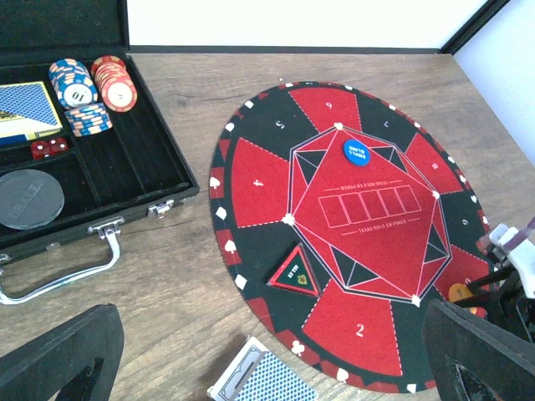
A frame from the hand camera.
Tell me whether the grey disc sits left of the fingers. Yes.
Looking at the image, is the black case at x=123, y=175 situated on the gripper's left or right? Pretty sure it's left.
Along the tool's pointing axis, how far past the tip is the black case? Something like 267 mm.
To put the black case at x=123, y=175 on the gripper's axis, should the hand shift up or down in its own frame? Move down.
